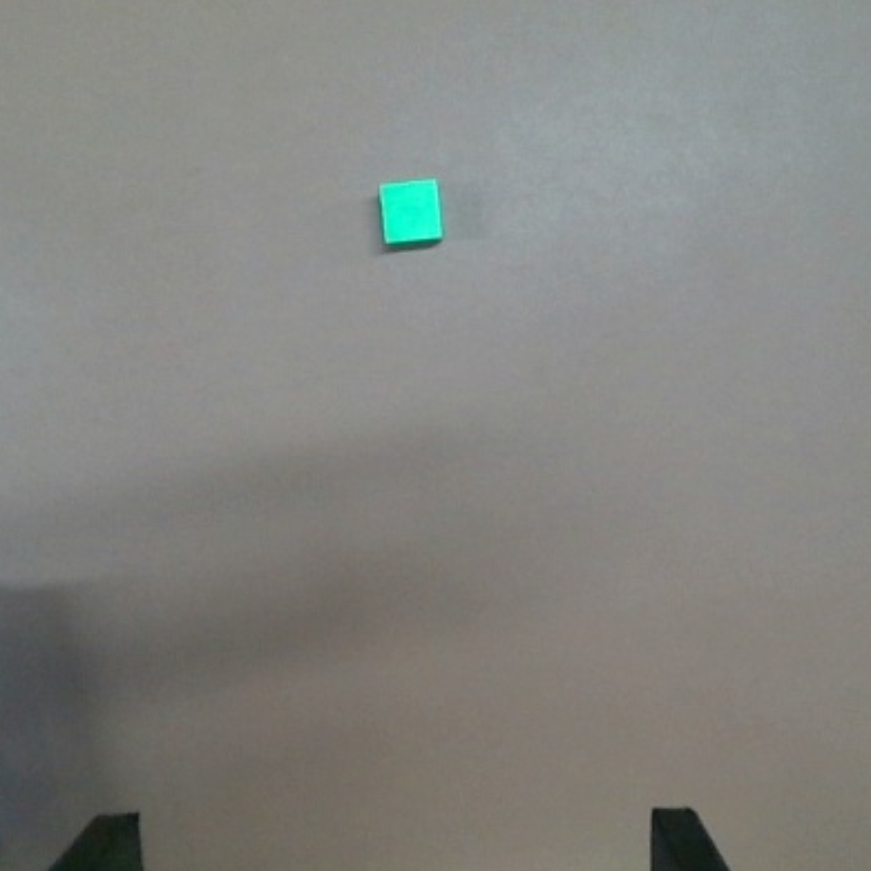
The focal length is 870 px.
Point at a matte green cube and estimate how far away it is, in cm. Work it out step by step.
Location: (412, 217)
Endpoints: (408, 180), (414, 245)
Size in the image = √((414 - 408)² + (245 - 180)²) = 65 px
Real size ≈ 3.9 cm
Depth = focal length · real size / size in the image = 870 · 3.9 / 65 = 52.2 cm
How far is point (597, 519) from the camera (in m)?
0.613
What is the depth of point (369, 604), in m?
0.631
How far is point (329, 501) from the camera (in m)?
0.612
